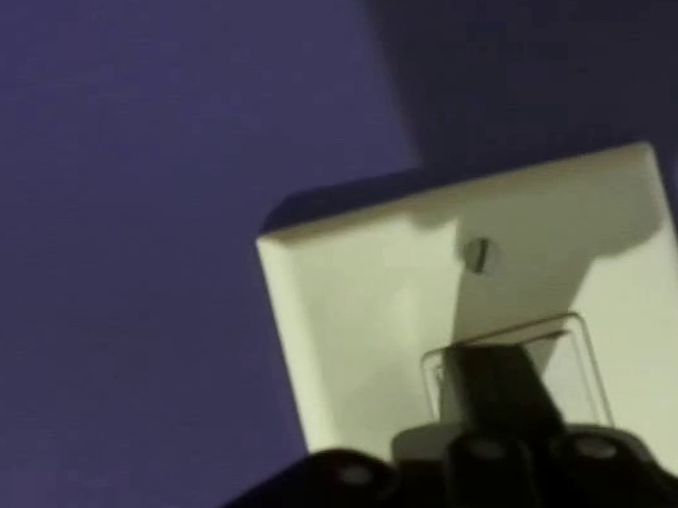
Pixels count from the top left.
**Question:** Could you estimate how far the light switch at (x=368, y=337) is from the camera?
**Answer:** Around 7.1 inches

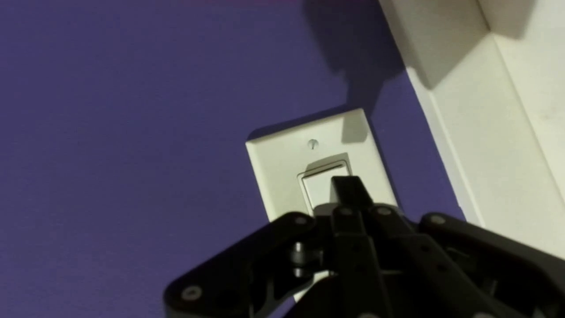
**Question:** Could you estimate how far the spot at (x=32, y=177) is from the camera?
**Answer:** Around 7.6 inches

